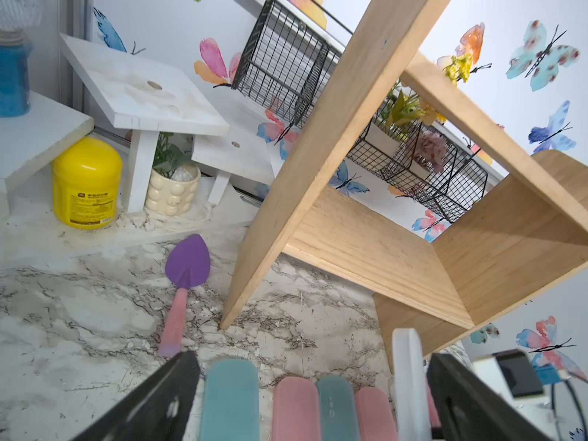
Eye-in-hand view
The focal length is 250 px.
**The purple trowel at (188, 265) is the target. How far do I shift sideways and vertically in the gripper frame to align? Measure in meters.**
Go 0.22 m to the left and 0.17 m down.

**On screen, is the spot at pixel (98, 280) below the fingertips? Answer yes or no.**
No.

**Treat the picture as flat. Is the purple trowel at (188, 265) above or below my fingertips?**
In the picture, the purple trowel at (188, 265) is above the fingertips.

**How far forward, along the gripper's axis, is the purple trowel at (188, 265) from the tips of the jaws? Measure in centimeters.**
About 30 cm along the axis.

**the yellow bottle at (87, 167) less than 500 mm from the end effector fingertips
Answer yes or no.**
yes

